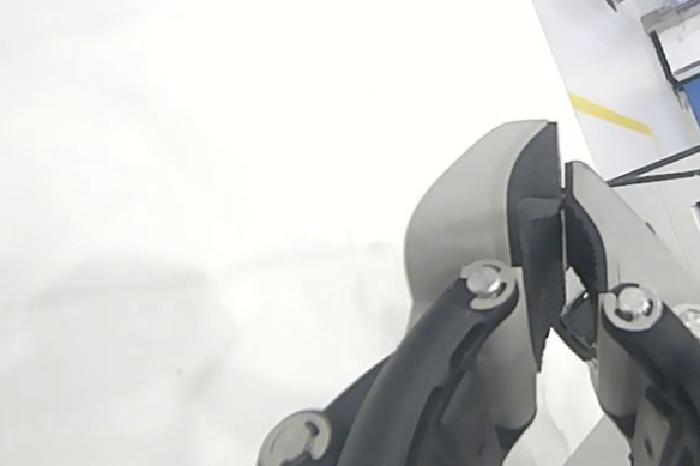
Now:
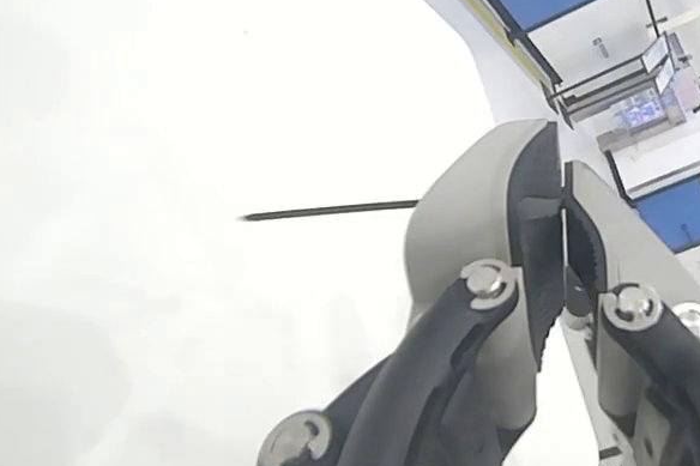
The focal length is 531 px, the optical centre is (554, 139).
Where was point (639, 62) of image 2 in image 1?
out of view
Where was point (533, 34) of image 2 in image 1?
out of view
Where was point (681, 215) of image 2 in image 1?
out of view
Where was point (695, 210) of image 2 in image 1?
out of view
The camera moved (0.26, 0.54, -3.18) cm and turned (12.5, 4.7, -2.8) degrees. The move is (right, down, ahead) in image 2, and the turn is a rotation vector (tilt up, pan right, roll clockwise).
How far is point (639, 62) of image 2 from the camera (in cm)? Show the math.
Match in image 1: out of view, so can't triangulate
Estimated depth ≈ 322.9 cm
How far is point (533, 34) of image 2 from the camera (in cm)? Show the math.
Match in image 1: out of view, so can't triangulate
Estimated depth ≈ 288.9 cm
